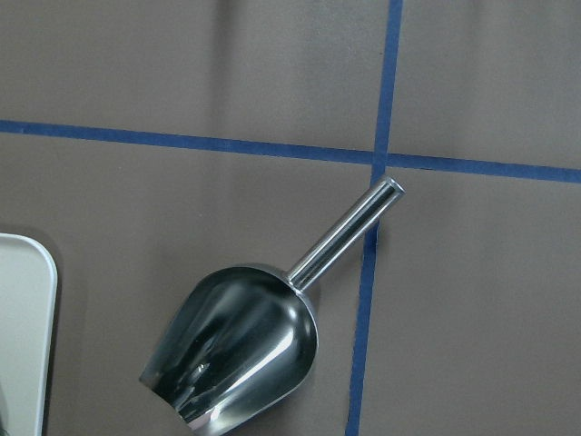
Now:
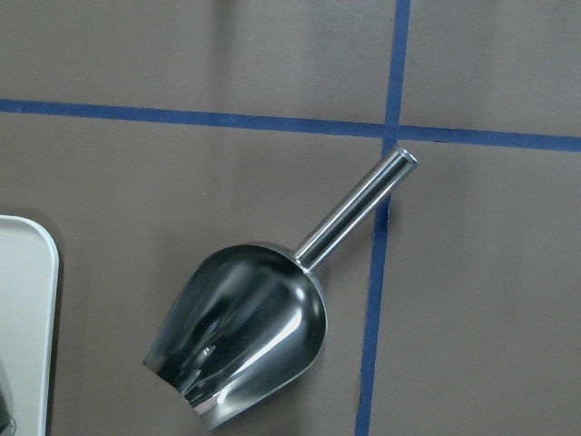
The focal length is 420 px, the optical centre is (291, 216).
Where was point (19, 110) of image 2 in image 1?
[21, 131]
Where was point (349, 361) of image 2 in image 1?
[338, 378]
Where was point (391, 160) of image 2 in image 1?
[380, 189]
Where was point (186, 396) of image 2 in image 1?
[180, 412]
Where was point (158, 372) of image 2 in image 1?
[153, 389]
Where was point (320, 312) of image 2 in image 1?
[312, 331]
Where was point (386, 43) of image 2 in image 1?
[376, 75]
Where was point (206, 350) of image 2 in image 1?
[201, 367]
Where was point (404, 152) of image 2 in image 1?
[391, 181]
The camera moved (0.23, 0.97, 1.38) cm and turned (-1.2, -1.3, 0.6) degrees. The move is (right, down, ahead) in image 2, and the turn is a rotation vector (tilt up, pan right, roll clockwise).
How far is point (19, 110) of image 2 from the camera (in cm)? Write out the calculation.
In image 1: (21, 131)
Lens distortion: small
Corrected for the turn = (21, 131) rotated by (1.2, 1.3, -0.6) degrees = (32, 126)
Disparity in y = 126 - 110 = 16 px
Pixels from centre = 126 - 216 = -90 px
Depth = (focal length × move down - pixels from centre × move ahead) / disparity = (420 × 0.97 - (-90) × 1.38) / 16 = (407.4 - (-124.2)) / 16 = 531.6 / 16 = 33.2 cm
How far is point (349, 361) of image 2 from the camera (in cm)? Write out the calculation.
In image 1: (338, 378)
Lens distortion: small
Corrected for the turn = (338, 378) rotated by (1.2, 1.3, -0.6) degrees = (349, 368)
Disparity in y = 368 - 361 = 7 px, too small to triangulate
Depth by eye ≈ 30.9 cm
